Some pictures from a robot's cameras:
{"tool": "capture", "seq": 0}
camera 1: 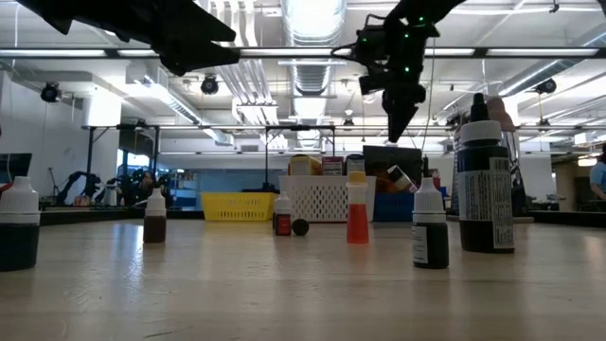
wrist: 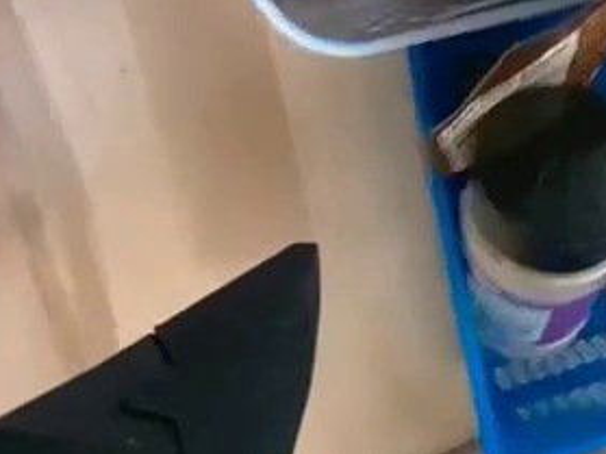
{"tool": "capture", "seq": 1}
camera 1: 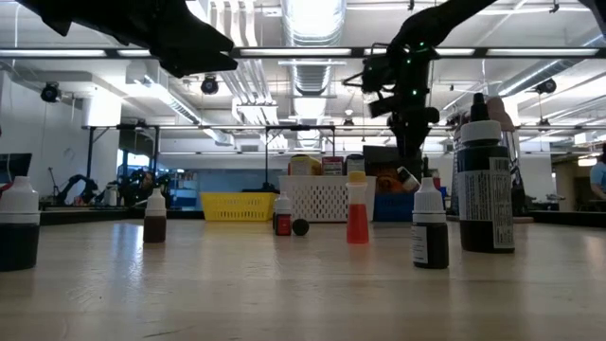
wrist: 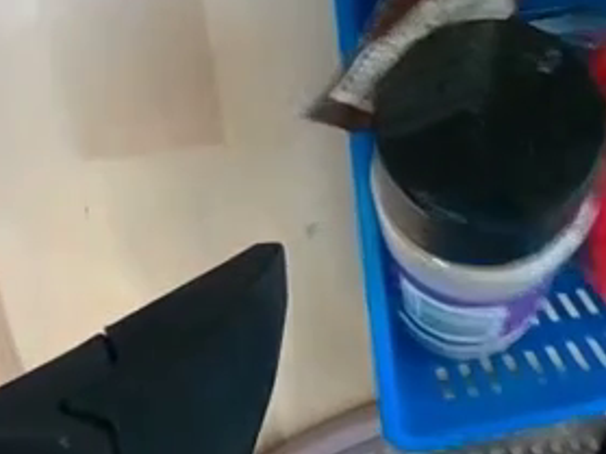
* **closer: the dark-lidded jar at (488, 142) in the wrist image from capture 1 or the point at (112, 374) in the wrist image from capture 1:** the point at (112, 374) in the wrist image from capture 1
